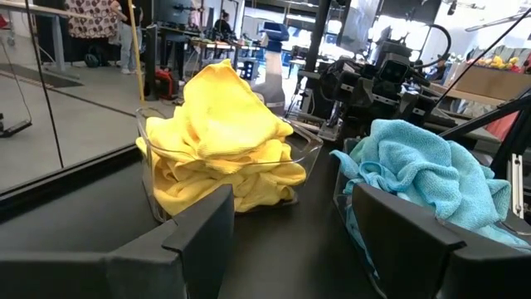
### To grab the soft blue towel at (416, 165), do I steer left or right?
Right

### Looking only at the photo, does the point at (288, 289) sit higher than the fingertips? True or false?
False

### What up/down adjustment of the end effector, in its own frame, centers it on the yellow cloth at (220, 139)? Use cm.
3.4 cm down

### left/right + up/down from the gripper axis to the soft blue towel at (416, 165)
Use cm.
14.7 cm to the right; 5.5 cm down

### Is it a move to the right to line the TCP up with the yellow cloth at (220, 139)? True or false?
False

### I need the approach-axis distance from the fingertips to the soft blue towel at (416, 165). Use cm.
Around 16.7 cm

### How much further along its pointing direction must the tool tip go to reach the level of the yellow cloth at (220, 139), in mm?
Around 189 mm

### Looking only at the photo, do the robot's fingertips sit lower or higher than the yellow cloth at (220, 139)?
Lower

